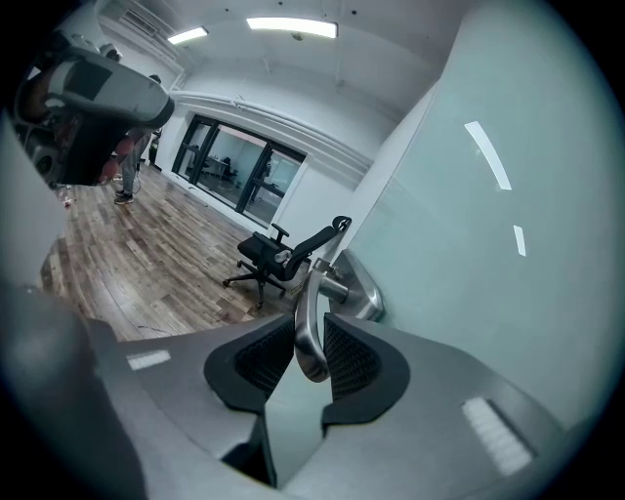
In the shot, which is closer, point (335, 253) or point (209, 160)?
point (335, 253)

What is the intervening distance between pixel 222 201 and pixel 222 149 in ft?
3.938

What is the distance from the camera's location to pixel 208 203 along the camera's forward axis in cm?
257.2

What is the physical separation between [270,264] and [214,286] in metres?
0.604

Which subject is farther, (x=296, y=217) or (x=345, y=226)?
(x=296, y=217)

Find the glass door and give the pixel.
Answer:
(488, 293)

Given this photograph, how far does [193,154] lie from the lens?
2.652 meters

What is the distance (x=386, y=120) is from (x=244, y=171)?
2.860 m

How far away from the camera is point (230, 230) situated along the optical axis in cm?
224.1

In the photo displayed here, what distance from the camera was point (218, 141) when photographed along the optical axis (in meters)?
2.579

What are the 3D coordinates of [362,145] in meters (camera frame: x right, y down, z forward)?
(0.799, -1.604, 2.076)

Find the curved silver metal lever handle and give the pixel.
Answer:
[309,316]

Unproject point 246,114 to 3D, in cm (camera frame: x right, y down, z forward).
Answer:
(-124.1, -238.4, 203.8)

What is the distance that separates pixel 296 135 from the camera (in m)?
2.146

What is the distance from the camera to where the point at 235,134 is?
2.493 m

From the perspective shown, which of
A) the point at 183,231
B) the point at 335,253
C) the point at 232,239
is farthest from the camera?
the point at 232,239

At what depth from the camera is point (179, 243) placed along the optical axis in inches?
51.60

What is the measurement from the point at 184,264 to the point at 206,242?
0.532m

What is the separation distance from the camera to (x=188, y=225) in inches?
66.02
